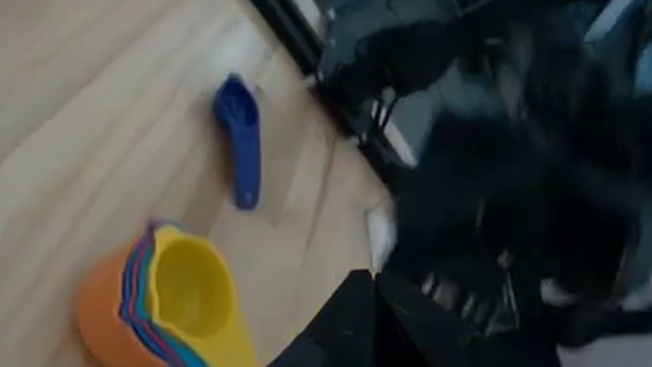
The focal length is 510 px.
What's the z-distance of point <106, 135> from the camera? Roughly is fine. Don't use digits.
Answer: Thirty-eight centimetres
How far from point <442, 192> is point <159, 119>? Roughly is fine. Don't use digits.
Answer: Twenty-eight centimetres
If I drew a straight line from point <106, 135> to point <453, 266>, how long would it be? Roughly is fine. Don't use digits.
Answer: Twenty-seven centimetres
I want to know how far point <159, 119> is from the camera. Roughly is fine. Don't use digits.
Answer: Forty-three centimetres
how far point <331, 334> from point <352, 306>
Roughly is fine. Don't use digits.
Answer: One centimetre
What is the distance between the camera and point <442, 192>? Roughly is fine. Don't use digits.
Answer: Twenty-three centimetres
